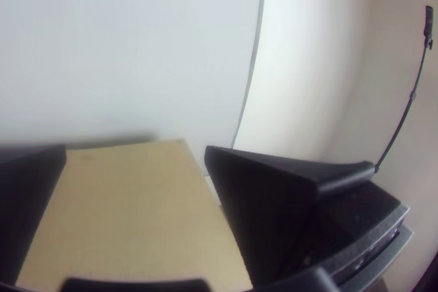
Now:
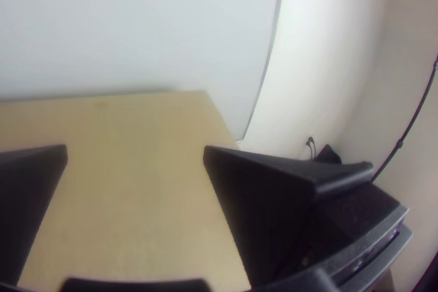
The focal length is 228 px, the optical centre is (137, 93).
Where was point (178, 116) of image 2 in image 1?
[158, 166]
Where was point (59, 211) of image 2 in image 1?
[60, 257]
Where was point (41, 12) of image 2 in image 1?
[28, 68]
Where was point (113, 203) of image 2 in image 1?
[104, 248]
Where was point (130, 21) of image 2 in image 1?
[111, 76]
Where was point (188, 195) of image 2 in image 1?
[168, 240]
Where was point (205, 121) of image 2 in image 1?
[183, 169]
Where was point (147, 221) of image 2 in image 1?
[134, 262]
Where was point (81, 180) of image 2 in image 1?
[76, 229]
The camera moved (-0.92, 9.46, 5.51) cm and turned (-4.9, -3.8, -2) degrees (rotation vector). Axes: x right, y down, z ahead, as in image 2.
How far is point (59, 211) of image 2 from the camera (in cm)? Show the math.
Match in image 1: (60, 257)
Lens distortion: too large to triangulate
Estimated depth ≈ 34.9 cm
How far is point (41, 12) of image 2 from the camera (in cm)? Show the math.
Match in image 1: (28, 68)
Lens distortion: too large to triangulate
Estimated depth ≈ 59.8 cm
